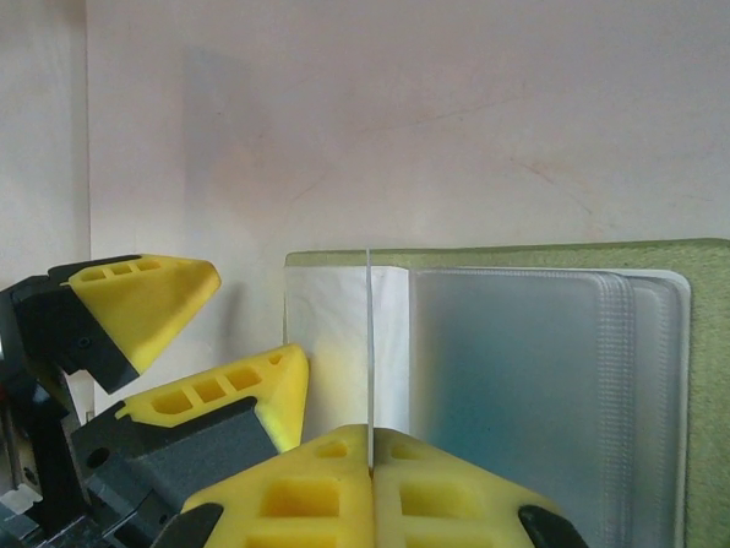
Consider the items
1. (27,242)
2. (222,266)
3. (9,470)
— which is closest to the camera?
(9,470)

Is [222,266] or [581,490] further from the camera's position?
[222,266]

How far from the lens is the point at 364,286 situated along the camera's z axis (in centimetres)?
17.1

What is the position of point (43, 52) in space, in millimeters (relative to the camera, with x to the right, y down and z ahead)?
(-378, -260, 563)

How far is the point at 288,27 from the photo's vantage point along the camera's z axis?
20.7cm

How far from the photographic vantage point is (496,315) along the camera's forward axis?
0.128m

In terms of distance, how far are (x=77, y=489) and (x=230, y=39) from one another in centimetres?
21.7

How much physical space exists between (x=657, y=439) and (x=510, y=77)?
0.091m

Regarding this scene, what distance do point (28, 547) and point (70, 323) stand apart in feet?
0.319

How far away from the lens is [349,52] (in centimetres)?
17.4

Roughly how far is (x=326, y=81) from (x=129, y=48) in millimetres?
310

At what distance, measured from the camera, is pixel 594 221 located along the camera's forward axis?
108mm

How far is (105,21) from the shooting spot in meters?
0.472

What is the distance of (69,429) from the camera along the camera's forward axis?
168 mm

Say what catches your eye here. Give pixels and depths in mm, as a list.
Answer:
- card holder (711,391): 91 mm

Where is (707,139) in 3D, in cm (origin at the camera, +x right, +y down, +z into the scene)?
(6.5, -2.6, 9.1)

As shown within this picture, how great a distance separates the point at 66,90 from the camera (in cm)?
57.9

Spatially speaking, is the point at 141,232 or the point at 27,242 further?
the point at 27,242
